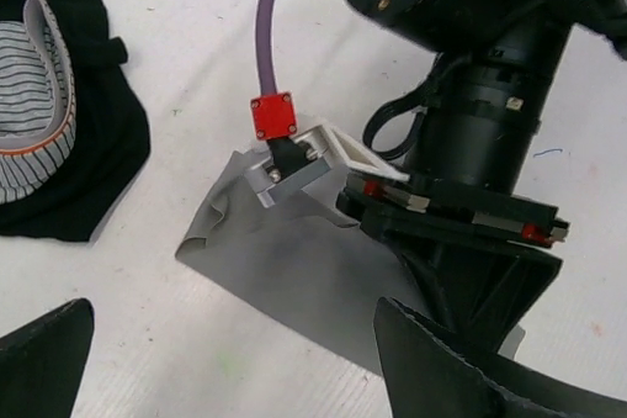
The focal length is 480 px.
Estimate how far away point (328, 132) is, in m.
0.219
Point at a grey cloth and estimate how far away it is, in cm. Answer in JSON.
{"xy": [296, 259], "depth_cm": 32.3}
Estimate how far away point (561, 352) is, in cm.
31.9
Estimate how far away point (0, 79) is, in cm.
31.2
